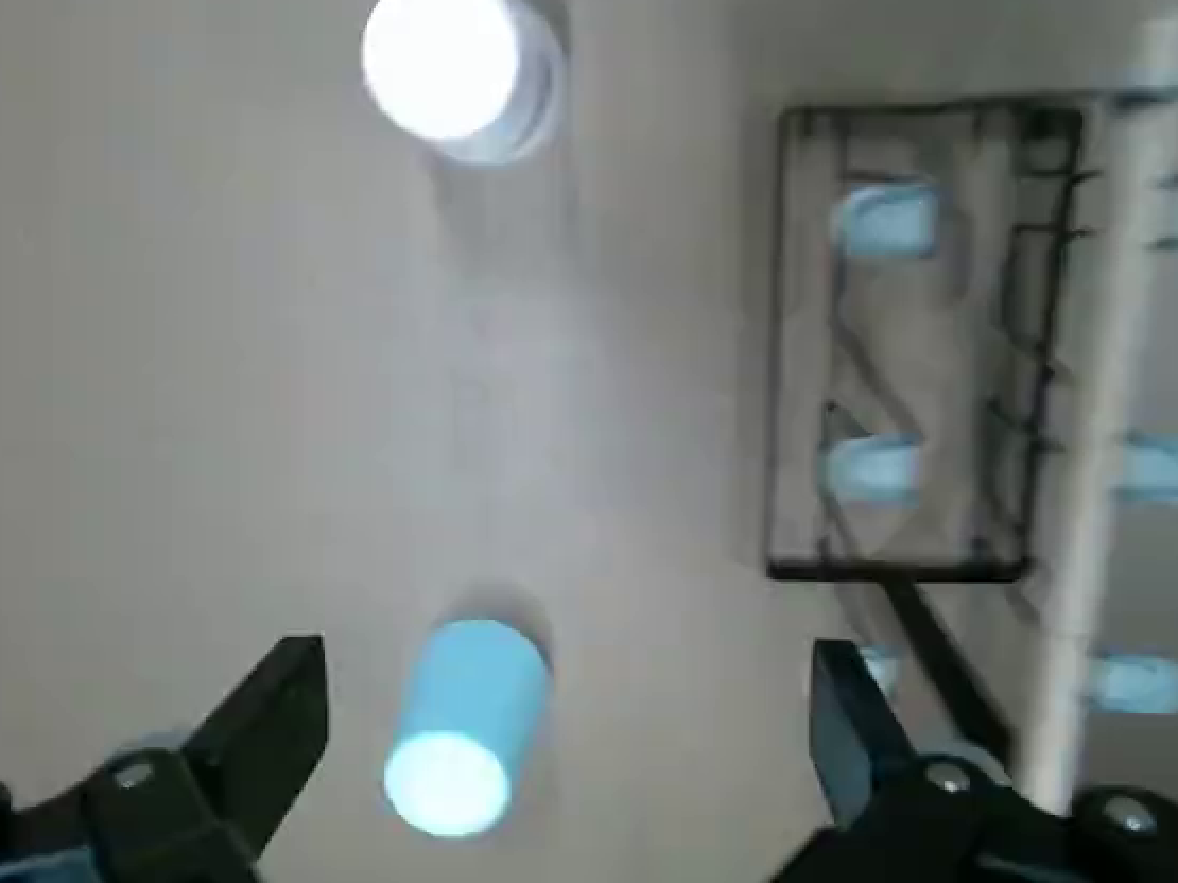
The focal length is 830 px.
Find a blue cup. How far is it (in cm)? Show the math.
Position in the image: (459, 726)
Endpoints: (431, 832), (501, 621)
Size in the image = sqrt((501 - 431)^2 + (832 - 621)^2) = 222 px
Physical size ≈ 10.4 cm
Depth = focal length * physical size / size in the image = 830 * 10.4 / 222 = 38.9 cm
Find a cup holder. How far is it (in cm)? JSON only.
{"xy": [973, 353], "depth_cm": 39.4}
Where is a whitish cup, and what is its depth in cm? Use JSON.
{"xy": [455, 60], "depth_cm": 29.3}
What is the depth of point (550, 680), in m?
0.445
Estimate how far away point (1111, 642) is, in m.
0.430
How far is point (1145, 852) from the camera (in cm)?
8.3
